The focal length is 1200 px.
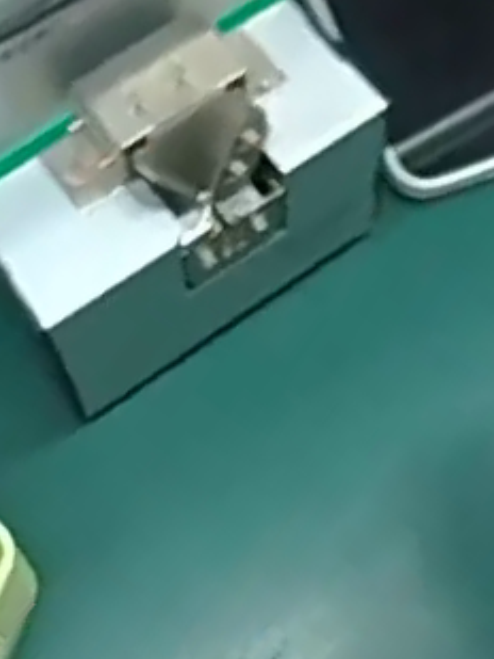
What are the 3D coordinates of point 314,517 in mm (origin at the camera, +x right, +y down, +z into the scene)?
(29, 80, 514)

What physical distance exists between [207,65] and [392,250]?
0.651 ft

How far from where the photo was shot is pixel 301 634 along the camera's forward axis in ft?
1.641

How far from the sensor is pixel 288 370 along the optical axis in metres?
0.515

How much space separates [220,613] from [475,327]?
0.529ft

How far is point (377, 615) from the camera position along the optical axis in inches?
19.96

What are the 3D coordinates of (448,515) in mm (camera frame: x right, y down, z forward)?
(86, 79, 516)

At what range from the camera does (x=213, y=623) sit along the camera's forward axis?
0.493m

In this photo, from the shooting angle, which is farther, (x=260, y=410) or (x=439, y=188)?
(x=260, y=410)

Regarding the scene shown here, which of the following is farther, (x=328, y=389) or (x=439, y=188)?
(x=328, y=389)

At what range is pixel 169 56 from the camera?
1.088 ft

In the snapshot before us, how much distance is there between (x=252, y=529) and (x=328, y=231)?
0.526 feet

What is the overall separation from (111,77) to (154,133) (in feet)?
0.064

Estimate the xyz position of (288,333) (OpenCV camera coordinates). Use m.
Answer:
(0.018, 0.002, 0.515)

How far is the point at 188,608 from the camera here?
0.492 meters

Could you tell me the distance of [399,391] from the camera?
51.8cm

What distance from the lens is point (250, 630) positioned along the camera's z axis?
49.6 cm

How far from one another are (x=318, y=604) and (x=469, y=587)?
65mm

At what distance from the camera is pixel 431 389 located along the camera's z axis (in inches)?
20.37

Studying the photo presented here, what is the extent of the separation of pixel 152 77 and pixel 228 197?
0.043 metres
